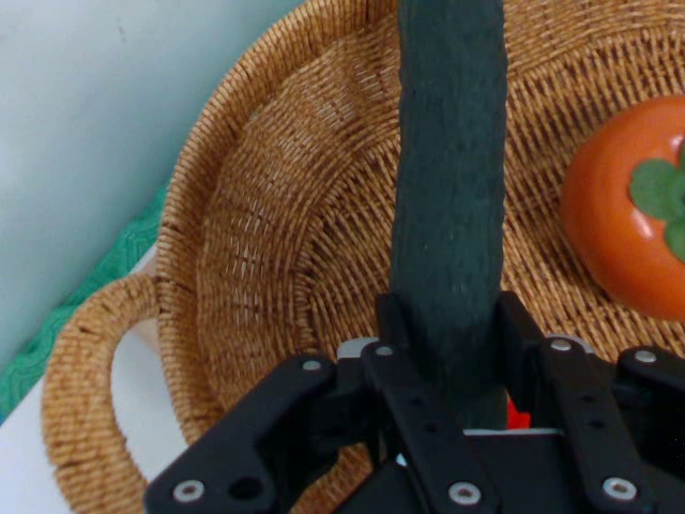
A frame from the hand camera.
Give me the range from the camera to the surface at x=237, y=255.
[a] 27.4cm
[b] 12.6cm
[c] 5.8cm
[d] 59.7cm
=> [a] 27.4cm
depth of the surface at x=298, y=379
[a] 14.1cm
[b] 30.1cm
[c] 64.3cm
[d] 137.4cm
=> [a] 14.1cm
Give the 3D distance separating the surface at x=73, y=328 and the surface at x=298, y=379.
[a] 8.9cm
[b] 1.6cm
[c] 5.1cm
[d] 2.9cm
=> [a] 8.9cm
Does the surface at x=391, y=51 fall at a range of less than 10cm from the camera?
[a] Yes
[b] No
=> [b] No
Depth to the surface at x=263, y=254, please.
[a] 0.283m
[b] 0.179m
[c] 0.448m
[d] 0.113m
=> [a] 0.283m
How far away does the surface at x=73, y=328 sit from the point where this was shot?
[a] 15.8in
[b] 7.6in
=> [b] 7.6in
